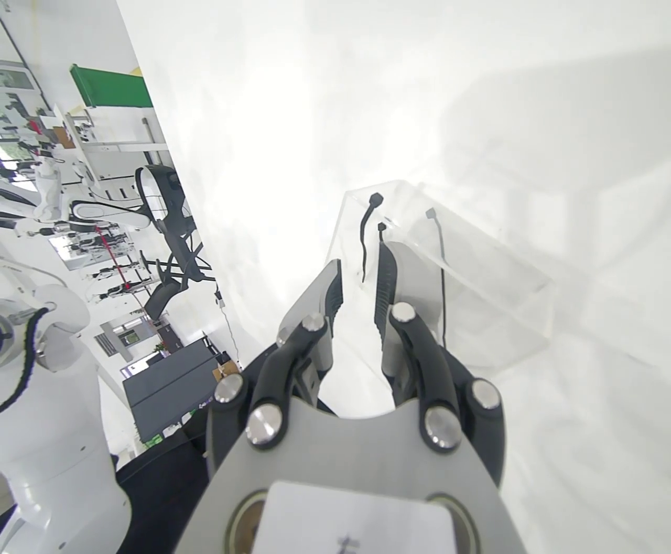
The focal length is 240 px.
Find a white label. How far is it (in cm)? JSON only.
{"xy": [304, 518], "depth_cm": 4.4}
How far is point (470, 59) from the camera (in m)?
0.093
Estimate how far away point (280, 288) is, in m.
0.286
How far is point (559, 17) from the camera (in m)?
0.074
